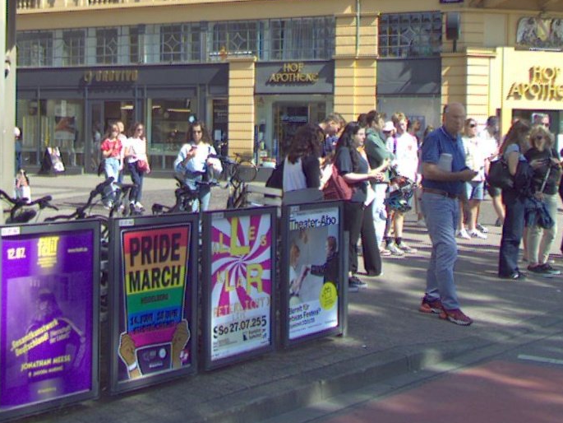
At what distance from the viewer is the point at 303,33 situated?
26.4 metres

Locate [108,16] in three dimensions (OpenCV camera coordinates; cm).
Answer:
(-588, -646, 2722)

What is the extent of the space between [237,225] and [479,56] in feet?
67.8

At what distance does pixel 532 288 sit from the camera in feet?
30.2

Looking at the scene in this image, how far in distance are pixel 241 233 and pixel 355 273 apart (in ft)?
12.1

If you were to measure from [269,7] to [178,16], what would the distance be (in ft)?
10.1

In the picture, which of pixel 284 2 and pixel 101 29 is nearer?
pixel 284 2

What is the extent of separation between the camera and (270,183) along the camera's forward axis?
24.5 ft

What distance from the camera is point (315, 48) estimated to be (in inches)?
1028

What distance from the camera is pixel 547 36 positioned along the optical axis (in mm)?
25397

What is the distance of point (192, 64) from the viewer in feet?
87.4

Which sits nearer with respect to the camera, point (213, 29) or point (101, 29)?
point (213, 29)

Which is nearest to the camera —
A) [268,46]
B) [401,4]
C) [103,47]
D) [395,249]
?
[395,249]

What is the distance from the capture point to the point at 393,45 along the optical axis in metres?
26.9

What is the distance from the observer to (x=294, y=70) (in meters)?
25.8

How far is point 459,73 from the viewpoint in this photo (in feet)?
83.1

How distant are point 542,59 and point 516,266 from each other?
16723mm

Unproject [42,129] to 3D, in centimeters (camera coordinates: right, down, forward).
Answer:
(-873, -283, 2887)

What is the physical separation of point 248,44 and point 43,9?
7.58 m

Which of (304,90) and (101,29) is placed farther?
(101,29)

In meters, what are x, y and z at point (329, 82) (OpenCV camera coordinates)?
(1.42, -3.80, 25.54)

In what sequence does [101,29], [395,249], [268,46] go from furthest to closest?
[101,29] > [268,46] > [395,249]

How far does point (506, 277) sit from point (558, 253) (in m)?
2.33
